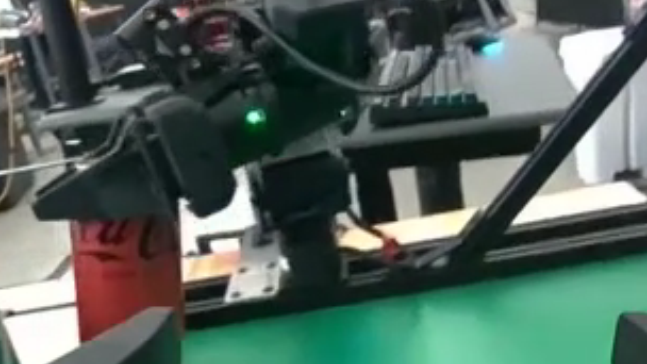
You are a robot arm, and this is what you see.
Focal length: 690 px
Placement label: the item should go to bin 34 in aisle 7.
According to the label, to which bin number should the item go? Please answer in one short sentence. The item should go to bin 34.
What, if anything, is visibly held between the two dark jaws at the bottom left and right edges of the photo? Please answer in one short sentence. Nothing is visibly held between the two jaws.
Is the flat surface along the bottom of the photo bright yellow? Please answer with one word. No
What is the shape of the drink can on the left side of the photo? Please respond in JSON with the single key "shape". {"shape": "cylindrical"}
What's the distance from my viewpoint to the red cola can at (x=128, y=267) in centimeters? approximately 40.7 centimetres
